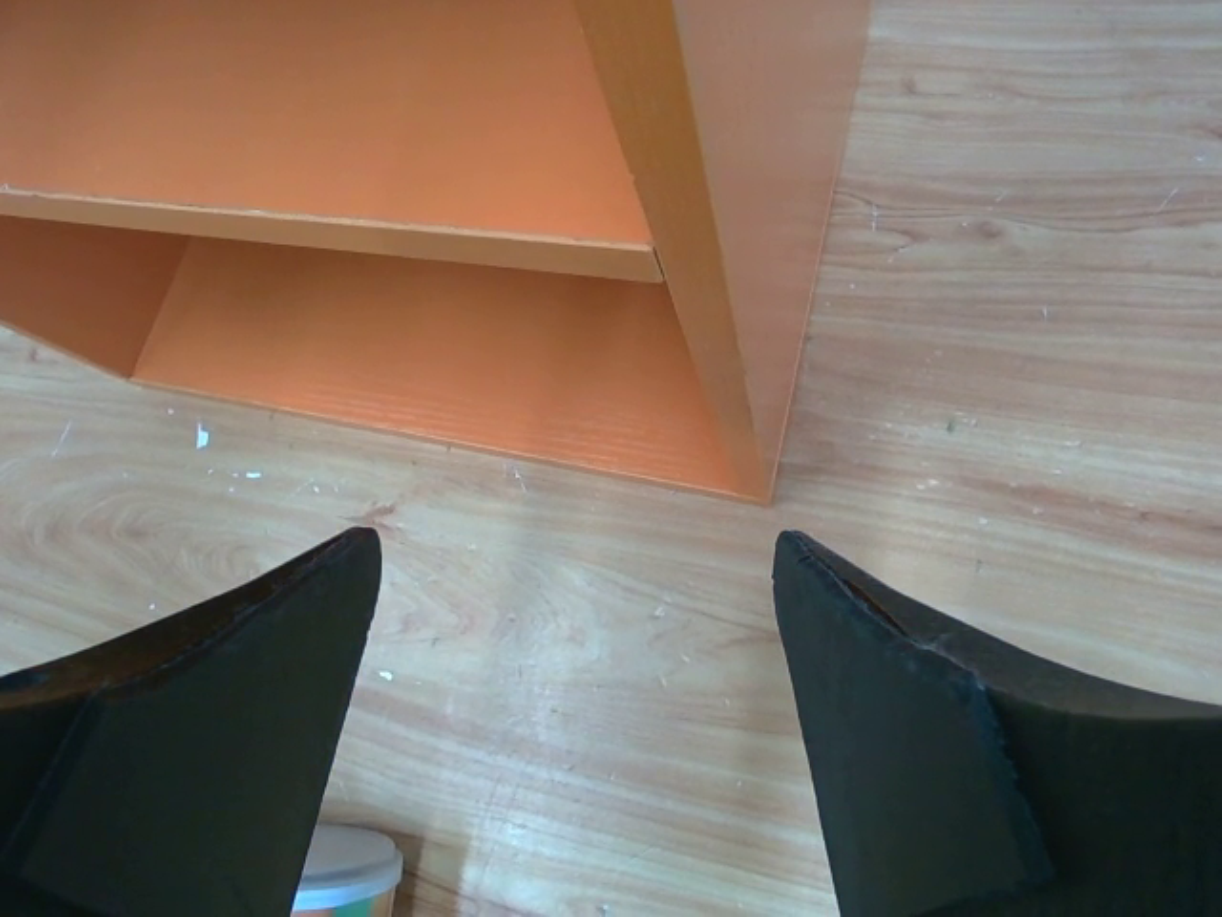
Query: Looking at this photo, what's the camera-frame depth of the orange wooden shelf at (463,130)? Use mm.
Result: about 145 mm
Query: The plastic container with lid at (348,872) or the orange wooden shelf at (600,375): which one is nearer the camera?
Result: the plastic container with lid
